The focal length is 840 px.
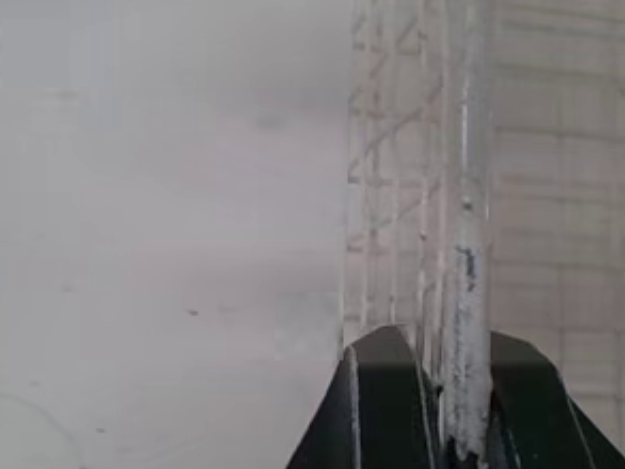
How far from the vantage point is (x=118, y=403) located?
6.28 inches

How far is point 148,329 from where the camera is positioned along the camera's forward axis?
0.537ft

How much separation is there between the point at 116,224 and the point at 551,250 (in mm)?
92

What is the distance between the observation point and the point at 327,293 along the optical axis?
0.171 m

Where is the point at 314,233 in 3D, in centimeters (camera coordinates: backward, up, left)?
(-17.3, 0.0, 0.0)

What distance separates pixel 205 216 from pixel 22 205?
0.035 m

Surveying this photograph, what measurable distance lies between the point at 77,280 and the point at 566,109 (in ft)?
0.364

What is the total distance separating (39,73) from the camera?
6.72 inches

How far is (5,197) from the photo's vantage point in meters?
0.165

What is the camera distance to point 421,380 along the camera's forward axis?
0.244ft

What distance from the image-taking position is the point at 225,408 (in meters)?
0.162

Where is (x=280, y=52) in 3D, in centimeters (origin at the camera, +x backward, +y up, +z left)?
(-18.0, 3.8, 0.7)

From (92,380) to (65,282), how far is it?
20 millimetres

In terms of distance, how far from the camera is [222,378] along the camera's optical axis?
0.164m

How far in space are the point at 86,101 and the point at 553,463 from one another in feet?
0.432

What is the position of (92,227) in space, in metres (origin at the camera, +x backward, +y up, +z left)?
(-0.166, 0.001, 0.043)

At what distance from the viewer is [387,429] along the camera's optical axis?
6.9cm
